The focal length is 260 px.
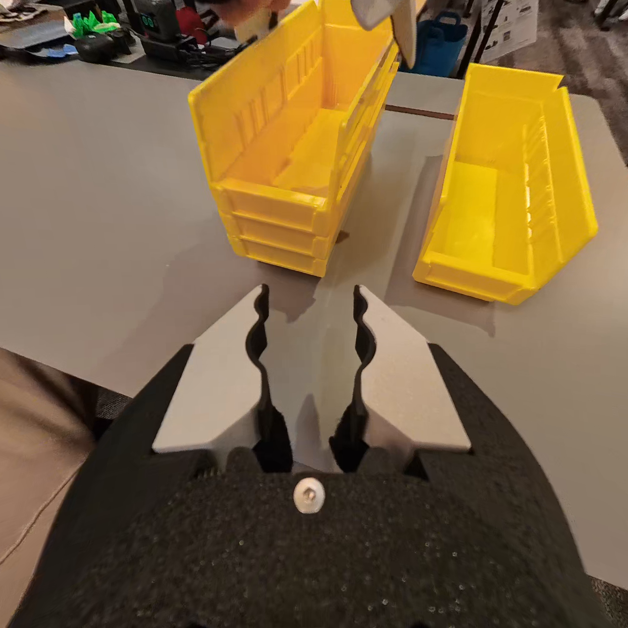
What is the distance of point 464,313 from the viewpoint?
0.266m

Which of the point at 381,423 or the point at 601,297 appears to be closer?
the point at 381,423

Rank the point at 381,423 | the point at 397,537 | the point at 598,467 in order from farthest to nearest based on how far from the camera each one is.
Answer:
the point at 598,467 > the point at 381,423 > the point at 397,537

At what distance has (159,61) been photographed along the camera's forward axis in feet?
1.919

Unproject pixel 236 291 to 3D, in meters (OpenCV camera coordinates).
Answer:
(-0.082, -0.024, 0.279)

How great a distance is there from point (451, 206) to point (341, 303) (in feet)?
0.697

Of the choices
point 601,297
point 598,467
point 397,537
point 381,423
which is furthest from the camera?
point 601,297

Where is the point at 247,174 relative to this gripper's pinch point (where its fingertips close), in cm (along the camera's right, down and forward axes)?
(-6.1, -11.4, 9.1)

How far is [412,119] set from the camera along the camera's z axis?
463 millimetres

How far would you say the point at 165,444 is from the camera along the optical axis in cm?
6.2

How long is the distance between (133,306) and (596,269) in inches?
19.75

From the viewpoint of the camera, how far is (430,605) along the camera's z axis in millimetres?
38

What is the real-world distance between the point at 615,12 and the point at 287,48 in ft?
16.182

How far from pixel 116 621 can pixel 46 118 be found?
0.719 metres

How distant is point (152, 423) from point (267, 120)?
0.929 ft

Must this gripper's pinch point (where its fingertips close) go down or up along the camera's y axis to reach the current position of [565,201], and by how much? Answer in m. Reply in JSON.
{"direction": "up", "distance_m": 0.078}

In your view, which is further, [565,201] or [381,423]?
[565,201]

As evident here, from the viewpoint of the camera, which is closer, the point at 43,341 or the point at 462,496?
the point at 462,496

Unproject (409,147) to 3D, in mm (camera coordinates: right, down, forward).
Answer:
(152, -265, 418)

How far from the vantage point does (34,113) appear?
1.530 feet

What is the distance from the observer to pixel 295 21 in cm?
25.8

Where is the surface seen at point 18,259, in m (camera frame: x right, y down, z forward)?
(-0.336, -0.062, 0.300)

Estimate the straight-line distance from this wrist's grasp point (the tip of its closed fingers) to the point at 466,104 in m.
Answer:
0.391

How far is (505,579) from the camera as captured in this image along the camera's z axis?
0.131 feet

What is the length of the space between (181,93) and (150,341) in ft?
1.741

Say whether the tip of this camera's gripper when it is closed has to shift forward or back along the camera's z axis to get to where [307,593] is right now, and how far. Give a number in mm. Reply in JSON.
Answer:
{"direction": "back", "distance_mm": 113}

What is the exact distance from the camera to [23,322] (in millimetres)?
259
